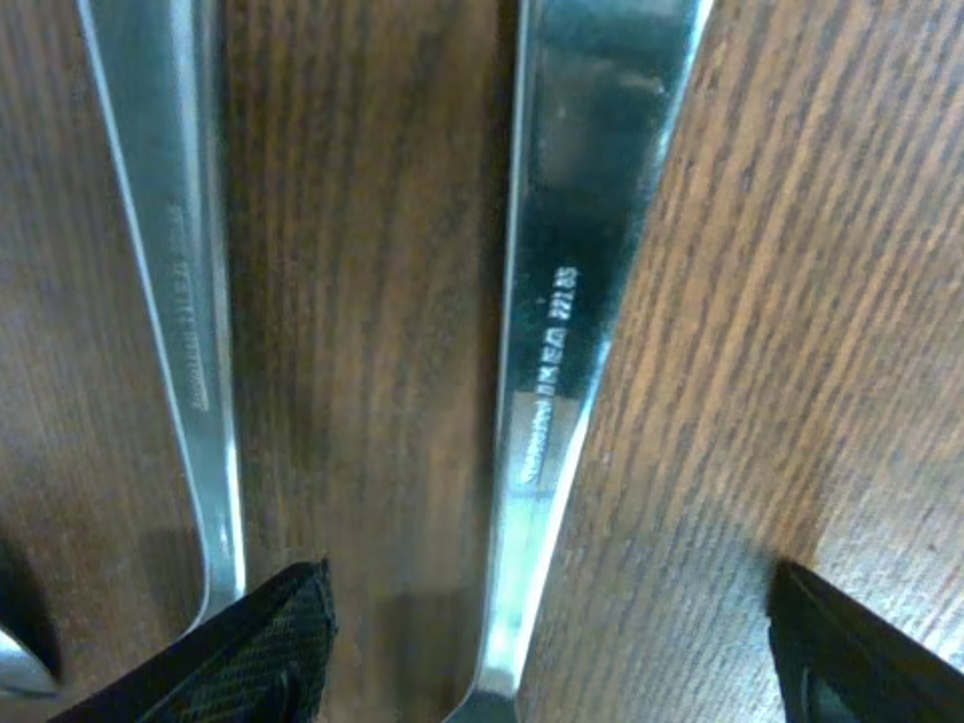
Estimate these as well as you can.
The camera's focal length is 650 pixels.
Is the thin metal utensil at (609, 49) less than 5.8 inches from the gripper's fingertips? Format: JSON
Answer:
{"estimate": true}
